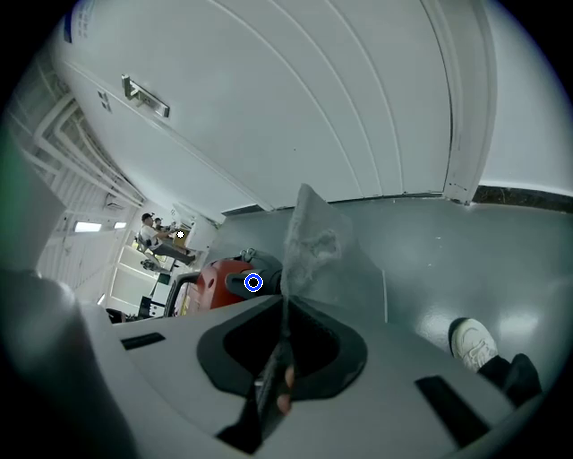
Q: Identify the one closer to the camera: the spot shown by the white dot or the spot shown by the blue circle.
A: spot shown by the blue circle
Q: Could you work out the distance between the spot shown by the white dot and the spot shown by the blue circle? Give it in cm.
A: 371.2
